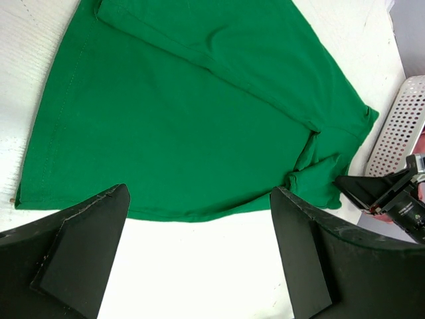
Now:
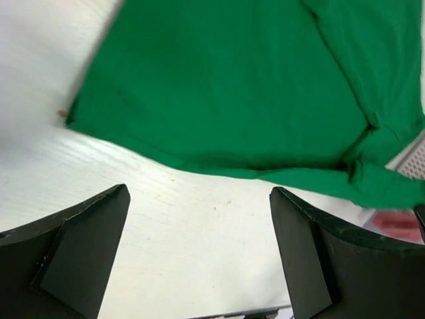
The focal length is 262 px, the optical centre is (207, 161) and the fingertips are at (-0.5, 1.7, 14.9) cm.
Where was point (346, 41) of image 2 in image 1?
[249, 76]
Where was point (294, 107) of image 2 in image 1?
[222, 140]
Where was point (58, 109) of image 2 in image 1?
[9, 200]
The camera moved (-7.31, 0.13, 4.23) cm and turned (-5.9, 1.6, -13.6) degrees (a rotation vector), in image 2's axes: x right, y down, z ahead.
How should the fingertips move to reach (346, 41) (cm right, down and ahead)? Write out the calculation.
Match in image 1: (249, 76)
Lens distortion: small
Without the rotation = (249, 76) rotated by (5.9, -1.6, 13.6) degrees = (266, 58)
Parallax in x = 266 - 346 = -80 px
Pixels from centre = 266 - 207 = 59 px
Depth = (focal length * move right - pixels from centre * move ahead) / parallax = (262 * (-7.31) - 59 * 4.23) / (-80) = (-1915.22 - 249.57) / (-80) = -2164.79 / (-80) = 27.1 cm
Right of the camera ~ 14.6 cm
Down from the camera ~ -12.6 cm
Offset = (right, down, depth) - fingertips = (14.6, -12.6, 27.1) - (-0.5, 1.7, 14.9) = (15.1, -14.3, 12.2) cm
If I closed now, would that point be between the fingertips? no
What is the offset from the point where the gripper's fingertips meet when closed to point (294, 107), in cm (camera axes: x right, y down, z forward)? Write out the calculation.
Match in image 1: (222, 140)
Lens distortion: small
Without the rotation = (222, 140) rotated by (5.9, -1.6, 13.6) degrees = (223, 116)
Parallax in x = 223 - 294 = -71 px
Pixels from centre = 223 - 207 = 16 px
Depth = (focal length * move right - pixels from centre * move ahead) / parallax = (262 * (-7.31) - 16 * 4.23) / (-71) = (-1915.22 - 67.68) / (-71) = -1982.9 / (-71) = 27.9 cm
Right of the camera ~ 9.4 cm
Down from the camera ~ -5.9 cm
Offset = (right, down, depth) - fingertips = (9.4, -5.9, 27.9) - (-0.5, 1.7, 14.9) = (9.9, -7.6, 13.0) cm
If I closed now, would that point be between the fingertips? no
